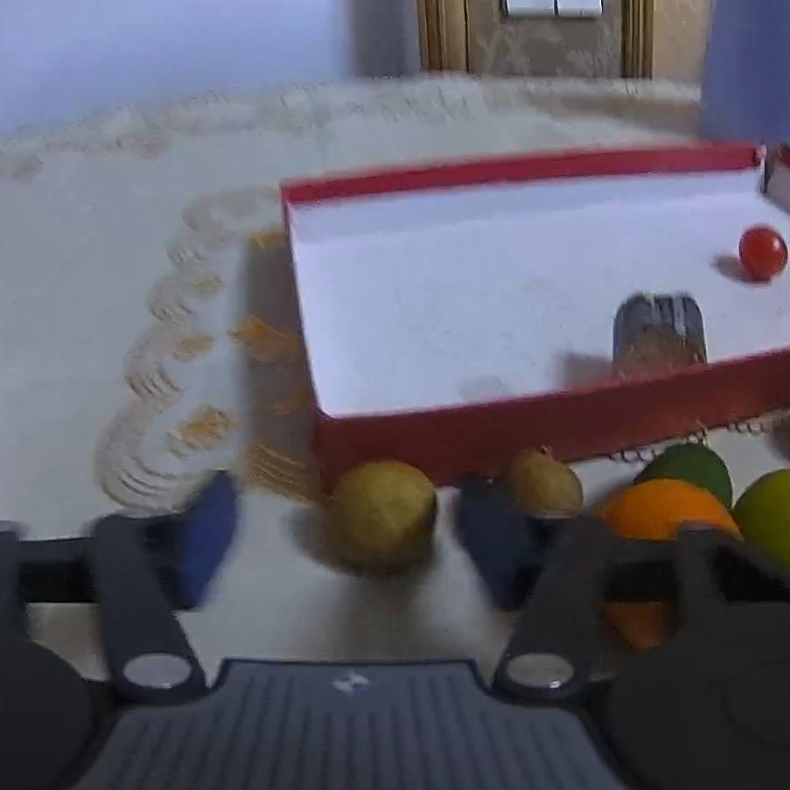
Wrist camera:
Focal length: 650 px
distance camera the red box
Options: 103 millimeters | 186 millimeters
186 millimeters
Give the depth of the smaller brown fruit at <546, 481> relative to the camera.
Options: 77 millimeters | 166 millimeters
166 millimeters
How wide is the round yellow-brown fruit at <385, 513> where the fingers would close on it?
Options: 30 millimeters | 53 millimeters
30 millimeters
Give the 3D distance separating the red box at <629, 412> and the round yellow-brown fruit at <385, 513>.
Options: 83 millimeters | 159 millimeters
83 millimeters
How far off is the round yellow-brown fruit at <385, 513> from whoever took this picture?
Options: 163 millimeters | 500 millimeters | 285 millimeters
163 millimeters
